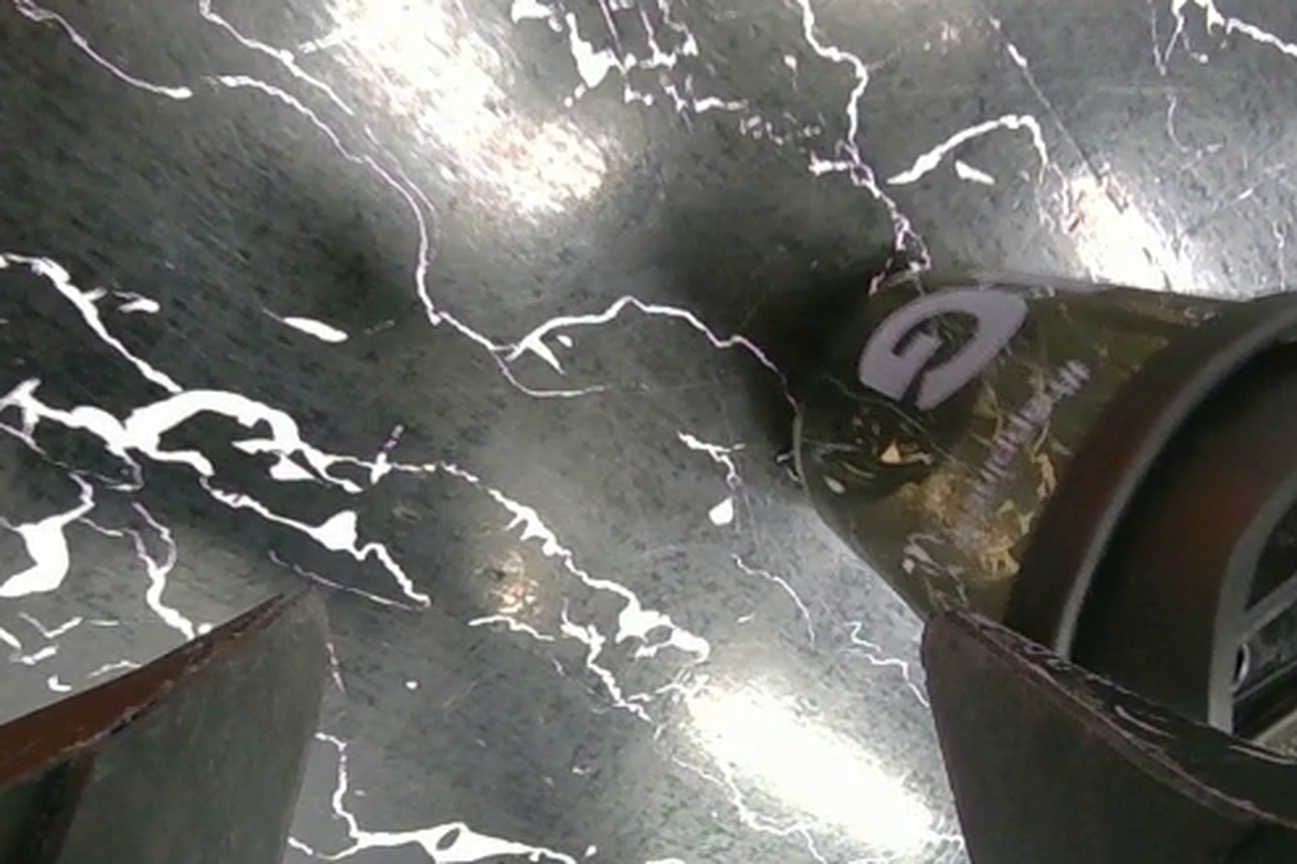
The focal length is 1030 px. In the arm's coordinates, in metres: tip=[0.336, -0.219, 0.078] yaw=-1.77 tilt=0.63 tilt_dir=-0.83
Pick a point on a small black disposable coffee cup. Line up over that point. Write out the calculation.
Small black disposable coffee cup: at (1214, 500)
Going straight down, the gripper lands at: (506, 482)
Offset right in the picture ≈ 0.068 m
Offset up in the picture ≈ 0.024 m
Picture right, in the arm's axes = (cos(yaw), sin(yaw)) = (cos(-1.77), sin(-1.77)) = (-0.198, -0.980)
Picture up, in the arm's axes = (-sin(yaw), cos(yaw)) = (0.980, -0.198)
Move = offset right * picture right + offset up * picture up = 0.068 * (-0.198, -0.980) + 0.024 * (0.980, -0.198) = (0.010, -0.071) m
New position = tip + move = (0.336, -0.219) + (0.010, -0.071) = (0.346, -0.290) m
Distance to move = sqrt(0.010^2 + (-0.071)^2) = 0.072 m
Lined up already (within 0.02 m)? 0.072 >= 0.02, so no
